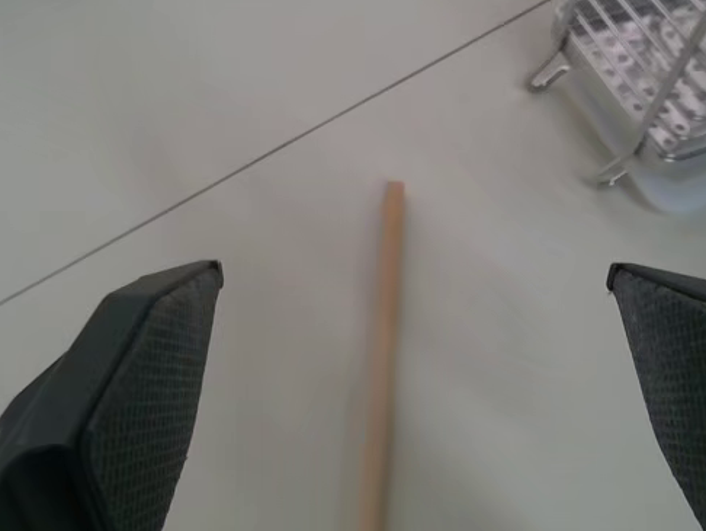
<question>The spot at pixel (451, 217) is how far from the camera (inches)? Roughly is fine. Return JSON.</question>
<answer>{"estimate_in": 8}</answer>
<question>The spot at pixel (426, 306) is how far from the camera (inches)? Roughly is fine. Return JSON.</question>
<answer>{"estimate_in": 8}</answer>
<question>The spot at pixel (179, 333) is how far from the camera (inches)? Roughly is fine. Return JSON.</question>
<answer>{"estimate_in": 3}</answer>
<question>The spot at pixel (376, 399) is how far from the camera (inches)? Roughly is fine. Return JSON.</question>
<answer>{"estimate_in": 7}</answer>
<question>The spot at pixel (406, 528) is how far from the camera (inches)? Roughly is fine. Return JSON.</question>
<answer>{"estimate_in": 7}</answer>
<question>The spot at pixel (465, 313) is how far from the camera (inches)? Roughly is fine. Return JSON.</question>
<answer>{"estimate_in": 8}</answer>
